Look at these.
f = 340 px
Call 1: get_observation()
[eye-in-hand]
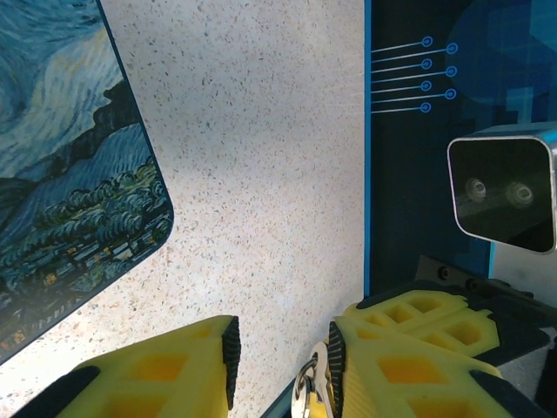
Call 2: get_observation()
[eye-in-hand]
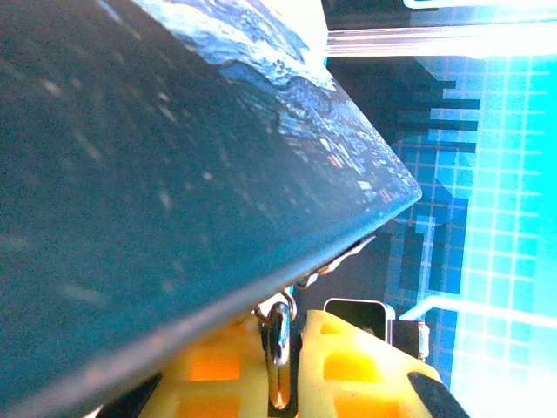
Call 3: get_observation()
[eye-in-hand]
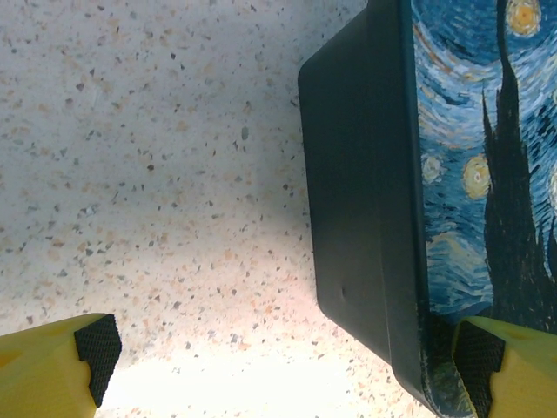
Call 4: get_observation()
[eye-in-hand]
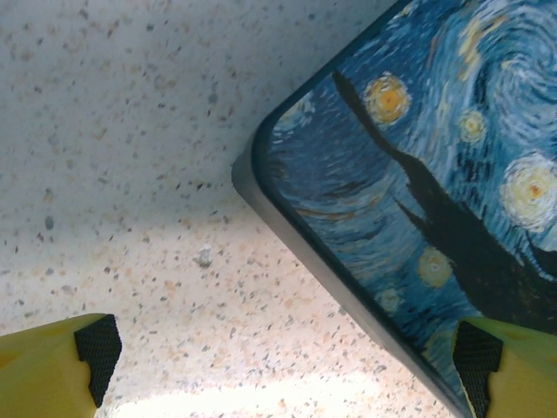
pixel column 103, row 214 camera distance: 14 centimetres.
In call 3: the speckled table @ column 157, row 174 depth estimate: 14 centimetres.
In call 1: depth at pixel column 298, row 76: 38 centimetres.
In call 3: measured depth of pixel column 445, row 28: 9 centimetres.
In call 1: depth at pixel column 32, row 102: 10 centimetres.
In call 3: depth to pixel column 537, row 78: 10 centimetres.
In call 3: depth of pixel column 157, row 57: 13 centimetres.
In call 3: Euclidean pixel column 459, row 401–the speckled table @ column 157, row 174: 13 centimetres.
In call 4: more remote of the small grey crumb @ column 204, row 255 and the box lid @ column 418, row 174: The small grey crumb.
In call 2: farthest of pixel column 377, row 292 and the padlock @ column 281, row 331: Pixel column 377, row 292.
